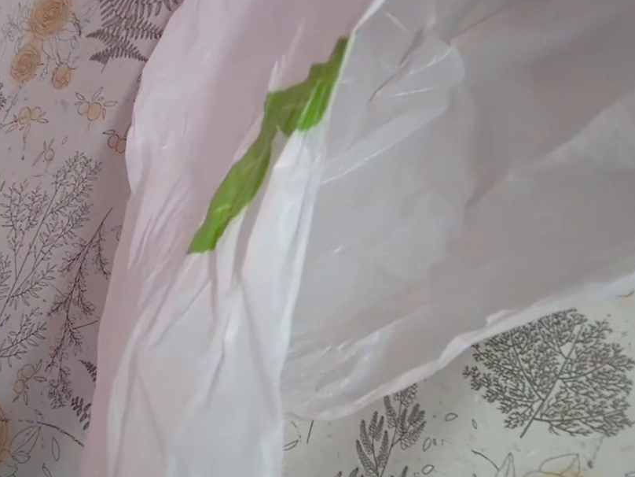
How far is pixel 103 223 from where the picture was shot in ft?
1.05

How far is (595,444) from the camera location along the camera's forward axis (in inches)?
10.12

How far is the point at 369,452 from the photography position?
10.46 inches

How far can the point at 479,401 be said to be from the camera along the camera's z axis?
266 millimetres

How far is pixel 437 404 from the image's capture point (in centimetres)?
26.8

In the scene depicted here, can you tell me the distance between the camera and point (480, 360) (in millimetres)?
271

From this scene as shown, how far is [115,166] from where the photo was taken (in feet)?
1.08

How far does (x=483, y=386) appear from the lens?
268 mm

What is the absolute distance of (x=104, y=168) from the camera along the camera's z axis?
32.9 centimetres
